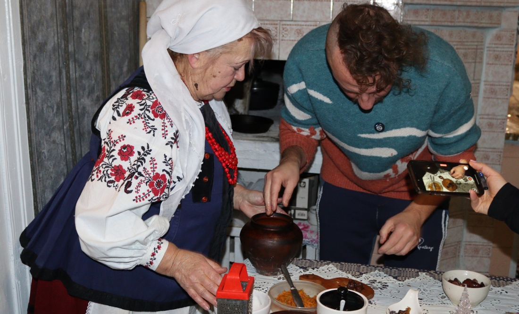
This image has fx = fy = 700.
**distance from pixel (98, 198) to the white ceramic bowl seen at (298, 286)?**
1.8 feet.

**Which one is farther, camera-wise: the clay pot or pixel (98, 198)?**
The clay pot.

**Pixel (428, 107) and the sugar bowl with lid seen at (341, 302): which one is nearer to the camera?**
The sugar bowl with lid seen at (341, 302).

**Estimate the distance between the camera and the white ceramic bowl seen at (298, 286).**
5.6 feet.

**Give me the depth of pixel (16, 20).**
5.6 feet.

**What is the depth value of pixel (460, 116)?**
6.4 feet.

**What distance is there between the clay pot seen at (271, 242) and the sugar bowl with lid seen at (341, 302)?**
0.9 feet.

